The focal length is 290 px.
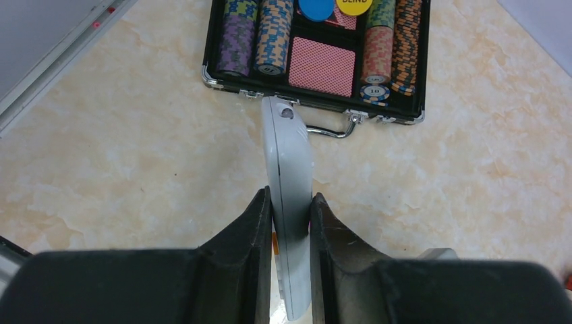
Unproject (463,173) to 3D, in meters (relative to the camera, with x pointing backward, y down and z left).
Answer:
(-0.458, 0.017, -0.272)

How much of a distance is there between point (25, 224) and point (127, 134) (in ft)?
0.45

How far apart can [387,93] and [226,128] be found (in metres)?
0.22

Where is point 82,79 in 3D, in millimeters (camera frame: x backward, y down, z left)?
(-331, -95, 239)

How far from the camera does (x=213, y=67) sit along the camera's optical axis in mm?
333

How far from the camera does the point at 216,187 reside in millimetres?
361

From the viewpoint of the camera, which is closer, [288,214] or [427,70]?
[288,214]

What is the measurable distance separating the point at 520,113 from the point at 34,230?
71.7 cm

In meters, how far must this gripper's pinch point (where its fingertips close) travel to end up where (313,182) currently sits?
0.25

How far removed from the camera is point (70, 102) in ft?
1.07

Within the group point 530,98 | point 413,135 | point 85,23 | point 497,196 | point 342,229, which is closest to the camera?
point 342,229

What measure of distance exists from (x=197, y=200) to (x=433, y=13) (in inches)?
18.15

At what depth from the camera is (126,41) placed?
346 millimetres

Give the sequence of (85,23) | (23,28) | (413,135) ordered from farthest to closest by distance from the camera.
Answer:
(413,135) → (85,23) → (23,28)

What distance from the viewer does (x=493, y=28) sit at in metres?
0.50

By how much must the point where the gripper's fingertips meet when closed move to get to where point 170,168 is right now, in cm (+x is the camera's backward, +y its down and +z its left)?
(-19.9, -1.2, 14.4)

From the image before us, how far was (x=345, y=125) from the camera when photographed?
0.41 m

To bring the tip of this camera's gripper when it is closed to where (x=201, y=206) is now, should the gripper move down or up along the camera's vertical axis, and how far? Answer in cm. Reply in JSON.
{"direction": "down", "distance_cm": 3.4}

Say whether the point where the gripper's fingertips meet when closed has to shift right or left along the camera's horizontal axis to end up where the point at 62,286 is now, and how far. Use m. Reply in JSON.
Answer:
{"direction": "left", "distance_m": 0.025}

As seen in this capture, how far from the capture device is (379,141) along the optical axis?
423 millimetres

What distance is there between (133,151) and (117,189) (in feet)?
0.15

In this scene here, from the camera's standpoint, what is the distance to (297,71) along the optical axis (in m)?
0.37

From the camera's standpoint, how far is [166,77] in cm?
35.5

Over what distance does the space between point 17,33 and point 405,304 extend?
1.411 ft

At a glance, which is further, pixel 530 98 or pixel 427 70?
pixel 530 98

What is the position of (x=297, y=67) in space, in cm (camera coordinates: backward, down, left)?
(-37.4, -12.1, -0.8)
